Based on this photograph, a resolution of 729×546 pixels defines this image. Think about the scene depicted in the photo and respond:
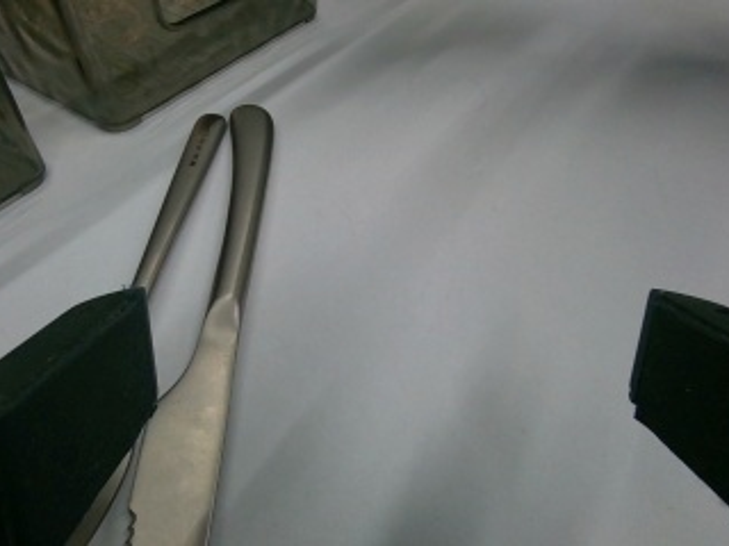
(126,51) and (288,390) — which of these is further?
(126,51)

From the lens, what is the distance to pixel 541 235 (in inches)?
7.56

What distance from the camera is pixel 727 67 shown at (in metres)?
0.297

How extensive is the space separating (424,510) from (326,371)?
4.6cm

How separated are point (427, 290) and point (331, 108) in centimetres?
10.9

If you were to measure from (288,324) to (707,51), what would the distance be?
318 millimetres

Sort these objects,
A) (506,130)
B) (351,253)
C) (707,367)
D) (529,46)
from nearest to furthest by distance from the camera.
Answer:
(707,367)
(351,253)
(506,130)
(529,46)

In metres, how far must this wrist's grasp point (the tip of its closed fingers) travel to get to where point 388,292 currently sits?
0.054

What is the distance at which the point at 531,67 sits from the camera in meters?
0.274

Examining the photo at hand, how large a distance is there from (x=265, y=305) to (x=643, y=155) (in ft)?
0.620

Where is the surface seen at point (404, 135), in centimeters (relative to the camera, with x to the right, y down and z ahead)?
(1.8, -6.2, 22.3)

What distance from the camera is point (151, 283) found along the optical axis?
6.15 inches

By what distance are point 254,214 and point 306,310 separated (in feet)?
0.144

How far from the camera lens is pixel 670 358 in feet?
0.241

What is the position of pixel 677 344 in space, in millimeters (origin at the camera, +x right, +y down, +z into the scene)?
(45, 10, 72)

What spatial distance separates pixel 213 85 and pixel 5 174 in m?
0.099

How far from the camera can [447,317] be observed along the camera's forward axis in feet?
0.536

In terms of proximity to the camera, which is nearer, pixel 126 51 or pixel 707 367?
pixel 707 367

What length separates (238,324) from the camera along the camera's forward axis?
151 millimetres

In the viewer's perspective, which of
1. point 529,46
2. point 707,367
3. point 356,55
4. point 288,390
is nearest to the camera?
point 707,367

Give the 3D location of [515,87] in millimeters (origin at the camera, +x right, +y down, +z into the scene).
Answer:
(78, -96, 259)

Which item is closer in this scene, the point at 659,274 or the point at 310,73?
the point at 659,274

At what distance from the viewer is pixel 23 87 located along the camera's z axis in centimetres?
21.5

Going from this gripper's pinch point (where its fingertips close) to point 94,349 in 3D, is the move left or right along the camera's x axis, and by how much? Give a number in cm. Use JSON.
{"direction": "left", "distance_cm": 4.5}

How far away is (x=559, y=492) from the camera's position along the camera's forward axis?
13.2cm

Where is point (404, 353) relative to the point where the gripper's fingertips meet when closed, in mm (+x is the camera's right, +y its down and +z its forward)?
(6, 17, 39)

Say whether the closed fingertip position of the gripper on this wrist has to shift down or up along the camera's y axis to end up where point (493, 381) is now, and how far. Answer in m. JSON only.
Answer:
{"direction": "down", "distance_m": 0.025}
